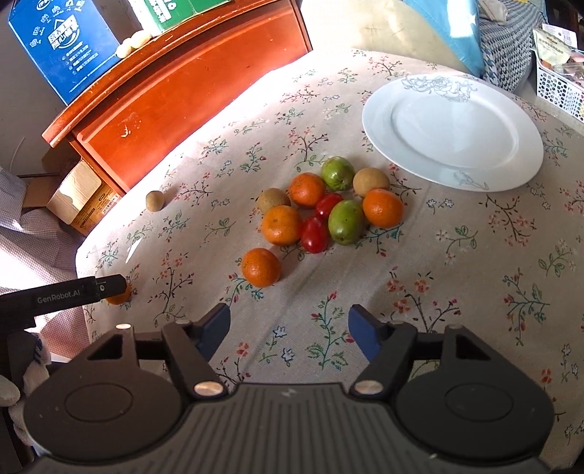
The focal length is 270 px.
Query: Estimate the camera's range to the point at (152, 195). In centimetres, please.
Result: 30.0 centimeters.
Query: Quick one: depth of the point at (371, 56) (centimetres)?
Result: 34.7 centimeters.
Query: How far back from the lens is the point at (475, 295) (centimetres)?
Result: 15.2 centimeters.
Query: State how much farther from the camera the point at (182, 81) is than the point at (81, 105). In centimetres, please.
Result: 9.2 centimeters.
